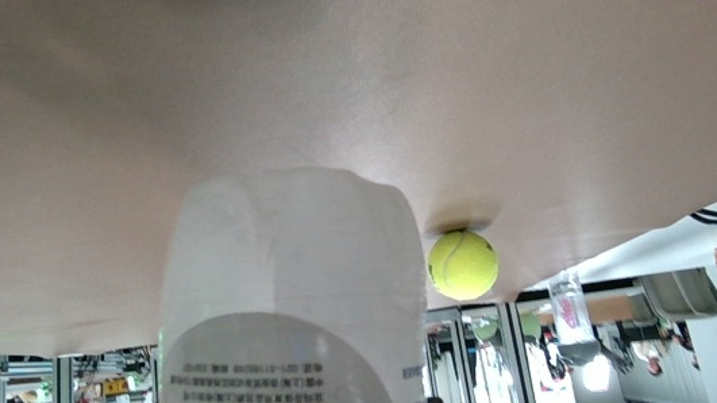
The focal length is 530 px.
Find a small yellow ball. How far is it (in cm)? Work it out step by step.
Location: (463, 265)
Opposite edges: (458, 230), (468, 300)
Size in the image = √((468 − 458)² + (300 − 230)²) = 71 px
Actual size ≈ 6.9 cm
Depth = focal length × actual size / size in the image = 530 × 6.9 / 71 = 51.5 cm
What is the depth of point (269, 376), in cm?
11.0
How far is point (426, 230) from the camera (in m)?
0.50
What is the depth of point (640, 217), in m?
0.56
